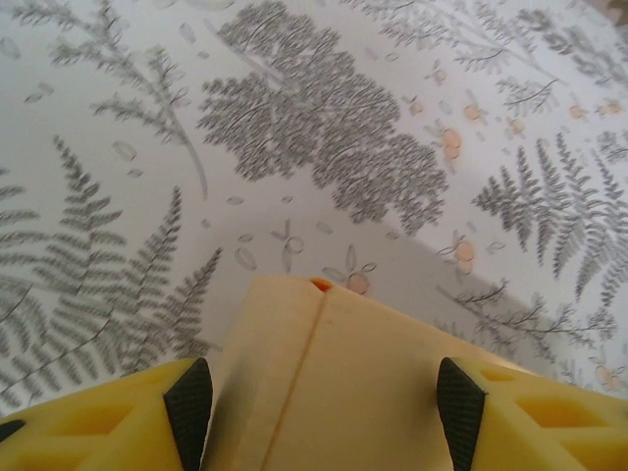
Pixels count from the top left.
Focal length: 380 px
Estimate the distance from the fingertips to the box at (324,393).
0.5 in
